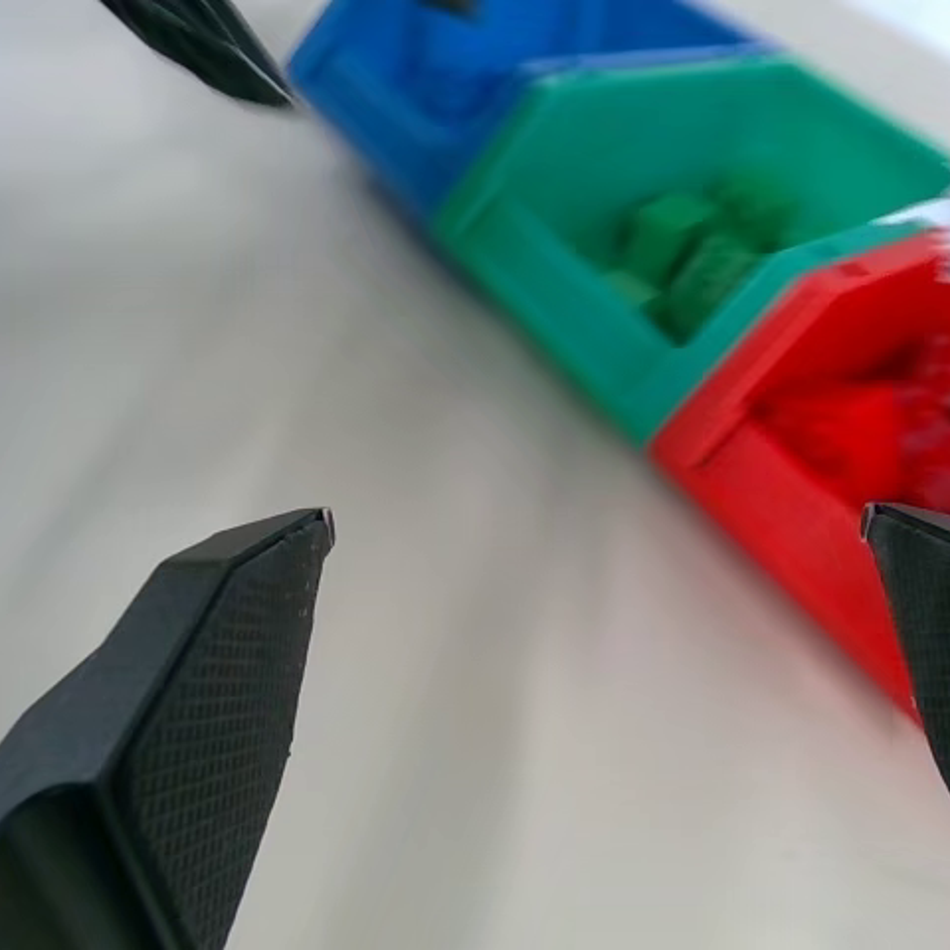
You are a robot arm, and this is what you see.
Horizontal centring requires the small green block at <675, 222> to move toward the left.
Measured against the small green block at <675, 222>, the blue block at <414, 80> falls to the left in the image.
